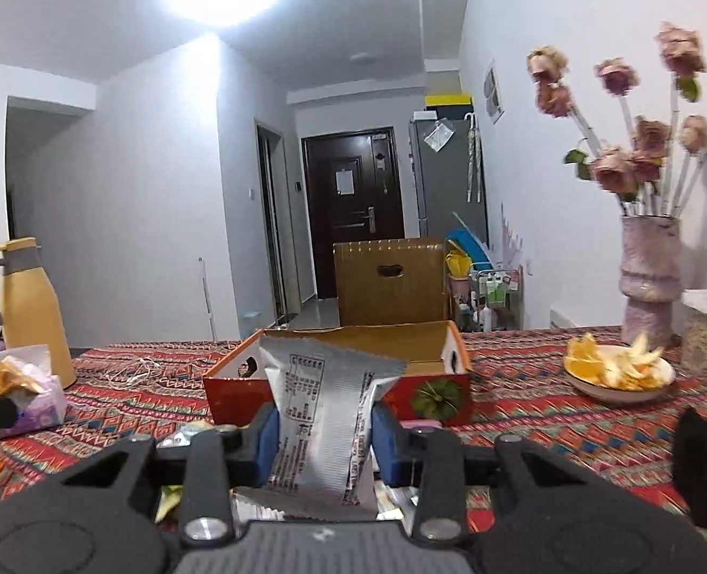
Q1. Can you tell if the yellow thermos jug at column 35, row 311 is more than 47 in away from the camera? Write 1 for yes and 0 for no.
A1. 0

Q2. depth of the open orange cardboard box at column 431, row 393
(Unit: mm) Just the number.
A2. 428

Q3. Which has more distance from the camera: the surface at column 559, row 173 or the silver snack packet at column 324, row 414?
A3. surface at column 559, row 173

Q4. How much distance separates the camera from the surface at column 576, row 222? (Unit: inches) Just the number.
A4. 48.5

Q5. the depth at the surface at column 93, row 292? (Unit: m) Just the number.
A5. 3.230

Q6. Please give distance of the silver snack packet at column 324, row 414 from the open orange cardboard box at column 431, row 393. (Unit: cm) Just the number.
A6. 32.0

